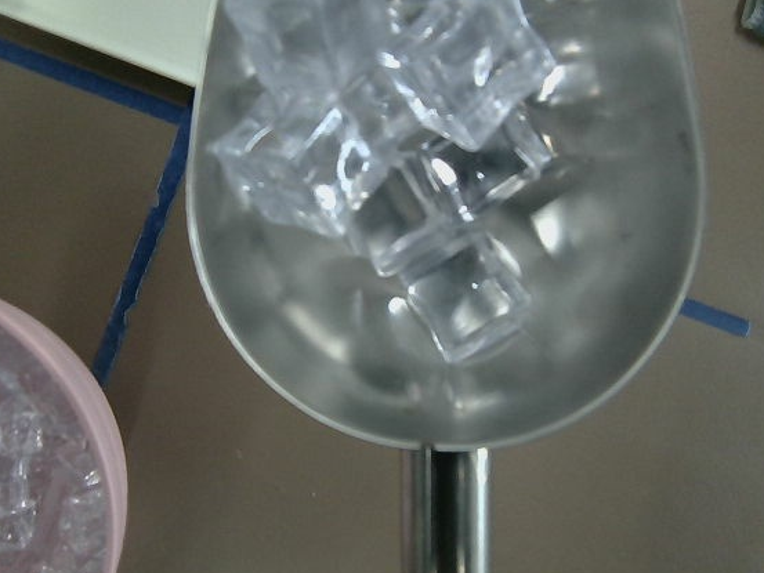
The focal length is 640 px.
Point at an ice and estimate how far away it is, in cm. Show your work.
Pixel: (470, 58)
Endpoints: (415, 111), (519, 7)
Size in pixels = √((519 - 415)² + (111 - 7)²) = 147 px
Actual size ≈ 3.1 cm
Distance from the camera = focal length · actual size / size in pixels = 640 · 3.1 / 147 = 13.5 cm
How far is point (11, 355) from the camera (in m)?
0.26
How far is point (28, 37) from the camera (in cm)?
31.9
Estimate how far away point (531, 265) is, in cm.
13.4
